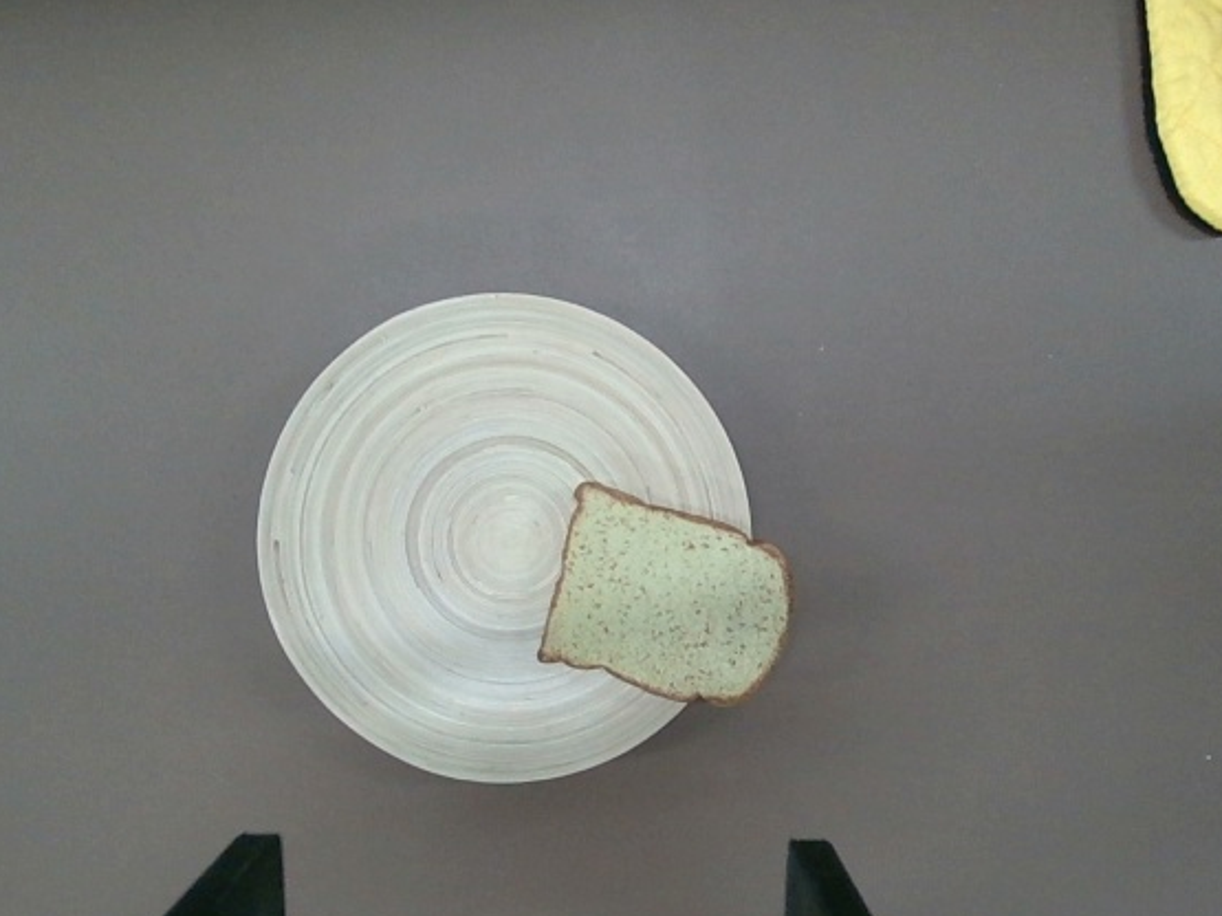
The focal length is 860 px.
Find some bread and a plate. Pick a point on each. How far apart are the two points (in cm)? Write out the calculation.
Bread: at (670, 602), depth ≈ 50.7 cm
Plate: at (432, 459), depth ≈ 53.3 cm
Gap in the image plane ≈ 17.0 cm
Depth gap = 53.3 − 50.7 = 2.6 cm
Total distance = √(gap in the image plane² + depth gap²) = √(17.0² + 2.6²) = 17.2 cm
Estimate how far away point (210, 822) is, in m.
0.57
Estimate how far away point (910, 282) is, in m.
0.53
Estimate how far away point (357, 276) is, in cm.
52.8
